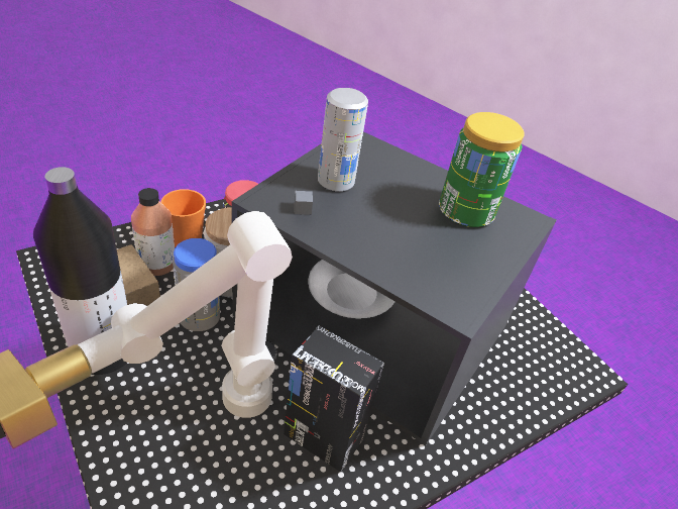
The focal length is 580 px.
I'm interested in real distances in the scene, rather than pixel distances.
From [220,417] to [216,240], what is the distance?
0.257m

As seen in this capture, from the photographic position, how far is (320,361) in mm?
657

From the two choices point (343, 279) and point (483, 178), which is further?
point (343, 279)

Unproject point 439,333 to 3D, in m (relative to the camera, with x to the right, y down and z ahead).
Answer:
(0.161, 0.127, 0.929)

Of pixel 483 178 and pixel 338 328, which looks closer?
pixel 483 178

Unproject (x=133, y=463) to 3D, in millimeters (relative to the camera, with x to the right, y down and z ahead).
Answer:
(-258, 262, 721)

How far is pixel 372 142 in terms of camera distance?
0.912 meters

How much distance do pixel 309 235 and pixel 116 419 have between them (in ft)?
1.168

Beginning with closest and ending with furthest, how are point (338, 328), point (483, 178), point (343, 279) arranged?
point (483, 178) < point (338, 328) < point (343, 279)

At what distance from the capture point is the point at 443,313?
0.659 m

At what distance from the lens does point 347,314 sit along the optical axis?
2.993ft

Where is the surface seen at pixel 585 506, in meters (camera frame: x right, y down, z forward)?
(0.712, 0.726, 1.685)

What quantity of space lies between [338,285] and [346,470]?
32.1 centimetres

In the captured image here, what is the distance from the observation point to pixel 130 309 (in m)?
0.734

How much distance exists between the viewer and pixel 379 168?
86.2 cm

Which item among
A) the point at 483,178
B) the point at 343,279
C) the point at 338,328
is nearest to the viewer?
the point at 483,178

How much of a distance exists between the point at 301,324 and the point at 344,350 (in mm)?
245

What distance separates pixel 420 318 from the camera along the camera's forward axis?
0.948 metres

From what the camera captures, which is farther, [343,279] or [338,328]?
[343,279]

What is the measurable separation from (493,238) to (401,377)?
248 mm

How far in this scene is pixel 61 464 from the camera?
1582 millimetres

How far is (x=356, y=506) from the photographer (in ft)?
2.351

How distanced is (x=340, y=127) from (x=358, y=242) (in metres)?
0.148
